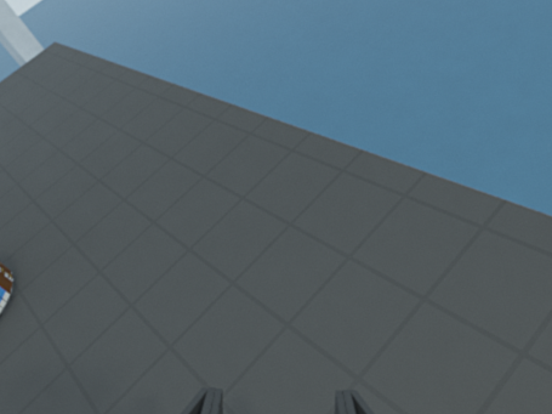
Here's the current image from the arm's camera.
Which one is closer up, point (57, 173) or point (84, 267)?
A: point (57, 173) B: point (84, 267)
B
Which one is closer up, point (11, 140) or point (343, 322)?
A: point (343, 322) B: point (11, 140)
A
Which one is closer up, point (231, 367) or point (432, 75)?
A: point (432, 75) B: point (231, 367)
B
Point (181, 364) — depth?
A: 0.096 m B: 0.159 m C: 0.265 m D: 0.440 m
C
how far away is point (343, 322) from point (57, 173)
A: 0.313 m B: 0.534 m C: 0.911 m
A
I'd like to know the distance between point (181, 364) and point (84, 267).
A: 0.122 m B: 0.318 m C: 0.197 m
A
